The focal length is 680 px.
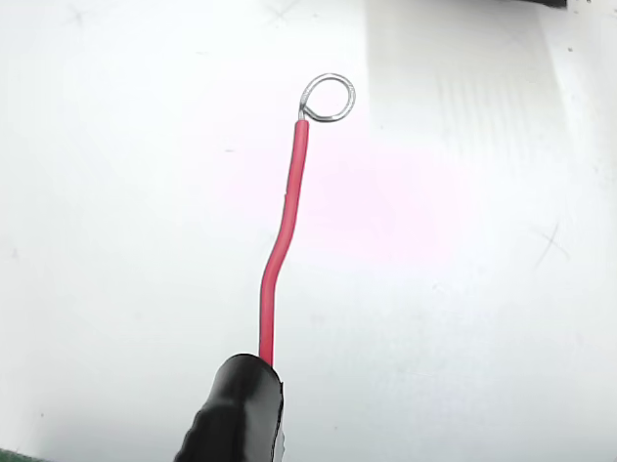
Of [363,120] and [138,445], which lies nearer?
[138,445]

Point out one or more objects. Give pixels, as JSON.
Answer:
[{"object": "thin red wire", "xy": [285, 232]}]

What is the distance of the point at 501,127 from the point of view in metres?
0.278

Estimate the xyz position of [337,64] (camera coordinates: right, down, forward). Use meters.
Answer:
(0.013, -0.074, 0.293)

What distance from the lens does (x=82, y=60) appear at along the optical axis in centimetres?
29.7

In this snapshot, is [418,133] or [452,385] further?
[418,133]

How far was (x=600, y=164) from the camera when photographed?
0.270 m

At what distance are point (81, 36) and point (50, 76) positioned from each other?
0.027m

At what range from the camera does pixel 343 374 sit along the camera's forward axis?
232 mm

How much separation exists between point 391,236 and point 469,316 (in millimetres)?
43

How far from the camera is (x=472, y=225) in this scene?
0.257m

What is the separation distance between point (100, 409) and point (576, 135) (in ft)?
0.752

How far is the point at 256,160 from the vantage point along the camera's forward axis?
0.886 feet

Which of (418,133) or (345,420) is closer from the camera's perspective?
(345,420)

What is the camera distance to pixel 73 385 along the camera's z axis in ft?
0.752

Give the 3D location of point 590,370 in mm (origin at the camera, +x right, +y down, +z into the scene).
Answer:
(107, 53, 231)

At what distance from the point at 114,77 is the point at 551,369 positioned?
8.88 inches

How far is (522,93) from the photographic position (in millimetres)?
288
